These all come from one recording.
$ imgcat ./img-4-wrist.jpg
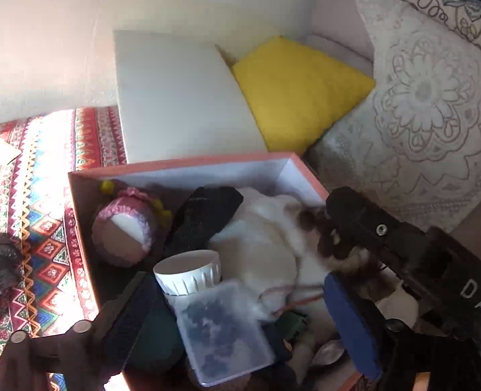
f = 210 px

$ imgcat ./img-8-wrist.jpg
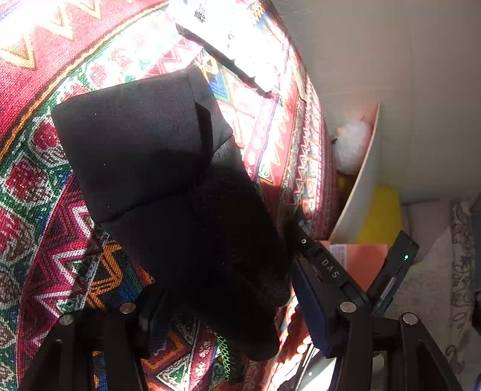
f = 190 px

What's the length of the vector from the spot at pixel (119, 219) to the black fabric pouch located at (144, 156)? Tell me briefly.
Roughly 1.0 inches in a straight line.
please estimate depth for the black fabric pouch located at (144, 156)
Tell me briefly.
The camera is 2.7 inches from the black fabric pouch located at (144, 156).
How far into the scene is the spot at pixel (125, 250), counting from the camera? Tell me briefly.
Estimated at 2.6 inches.
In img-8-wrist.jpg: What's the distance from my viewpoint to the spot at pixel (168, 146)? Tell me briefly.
Roughly 2.9 inches.
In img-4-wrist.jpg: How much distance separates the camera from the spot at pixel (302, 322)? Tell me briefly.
The camera is 8.6 inches from the spot at pixel (302, 322).
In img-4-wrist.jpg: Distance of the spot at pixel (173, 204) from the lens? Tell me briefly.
Depth: 12.3 inches.
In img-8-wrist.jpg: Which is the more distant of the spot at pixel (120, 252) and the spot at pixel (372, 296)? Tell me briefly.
The spot at pixel (372, 296) sits farther back.
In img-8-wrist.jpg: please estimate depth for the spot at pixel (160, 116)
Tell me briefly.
It's 2.8 inches away.
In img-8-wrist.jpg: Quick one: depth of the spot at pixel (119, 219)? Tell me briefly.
Estimated at 2.5 inches.
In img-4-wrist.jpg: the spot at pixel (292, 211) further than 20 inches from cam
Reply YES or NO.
NO.
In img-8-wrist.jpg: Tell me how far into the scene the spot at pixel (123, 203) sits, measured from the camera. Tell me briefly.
2.5 inches, roughly.
